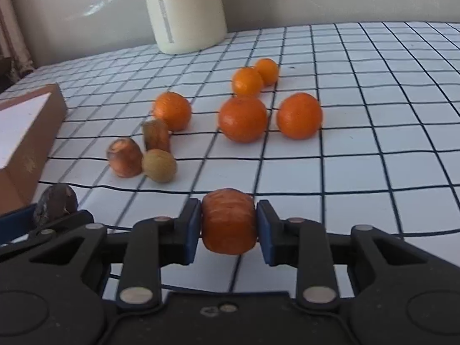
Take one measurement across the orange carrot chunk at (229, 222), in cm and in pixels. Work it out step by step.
Actual size: about 2.9 cm
Edges: (229, 188), (229, 255)
Size in pixels = 255 - 188 = 67 px
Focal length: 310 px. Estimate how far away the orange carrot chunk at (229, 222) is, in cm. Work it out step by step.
Distance from the camera = focal length * actual size / size in pixels = 310 * 2.9 / 67 = 13.4 cm
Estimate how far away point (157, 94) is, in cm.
40.3
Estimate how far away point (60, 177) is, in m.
0.274
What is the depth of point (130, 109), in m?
0.377
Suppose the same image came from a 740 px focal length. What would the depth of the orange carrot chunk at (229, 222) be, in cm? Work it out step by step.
Distance from the camera = focal length * actual size / size in pixels = 740 * 2.9 / 67 = 32.0 cm
